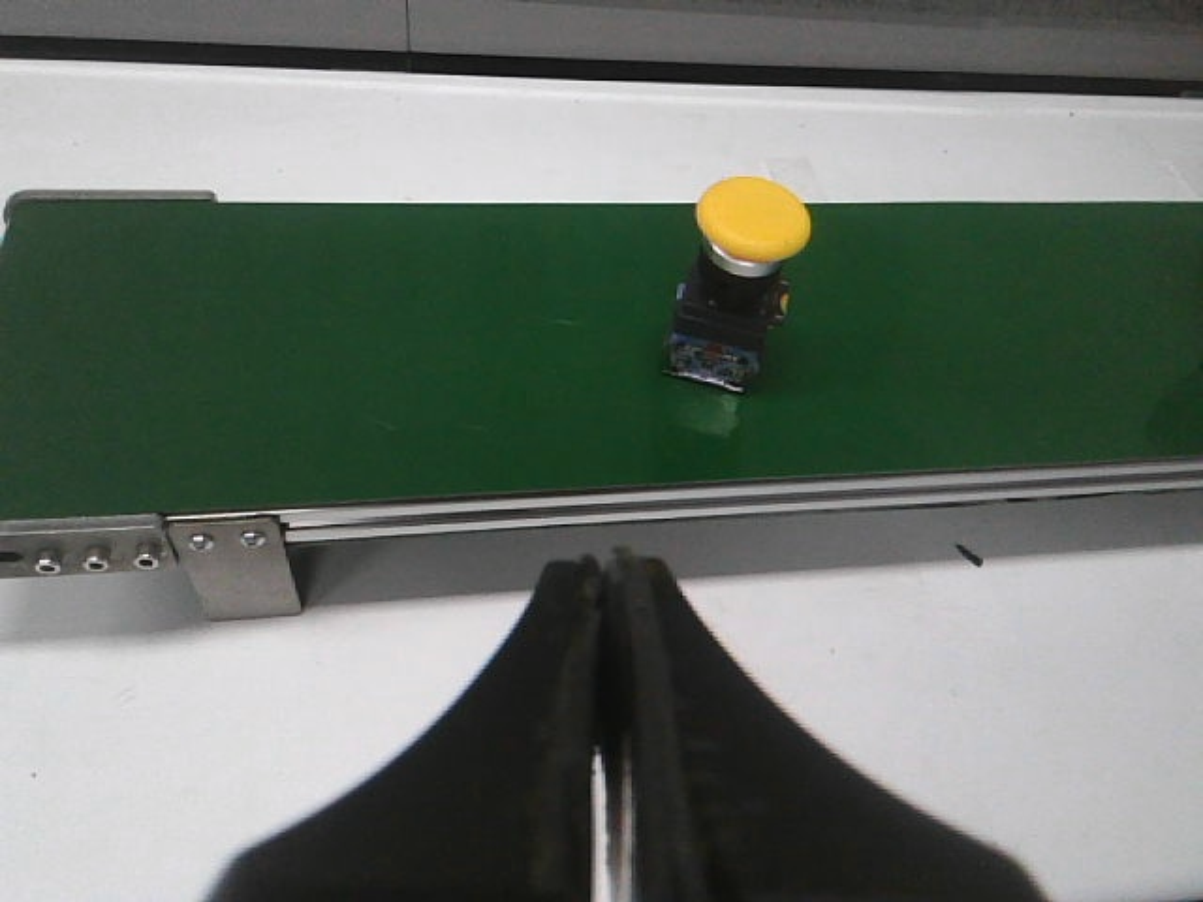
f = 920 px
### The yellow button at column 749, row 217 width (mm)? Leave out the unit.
37

